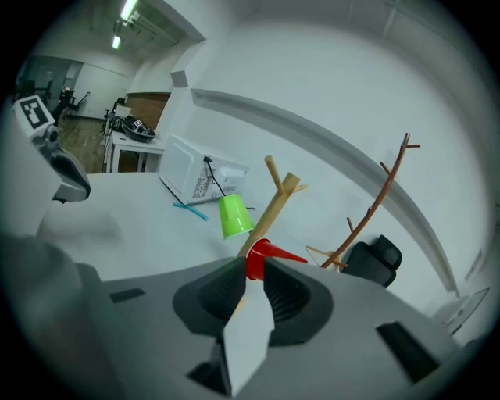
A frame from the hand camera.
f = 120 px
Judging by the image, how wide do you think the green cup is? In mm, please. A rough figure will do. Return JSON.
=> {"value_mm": 53}
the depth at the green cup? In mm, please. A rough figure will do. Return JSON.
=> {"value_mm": 208}
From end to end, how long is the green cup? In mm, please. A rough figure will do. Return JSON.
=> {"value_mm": 77}
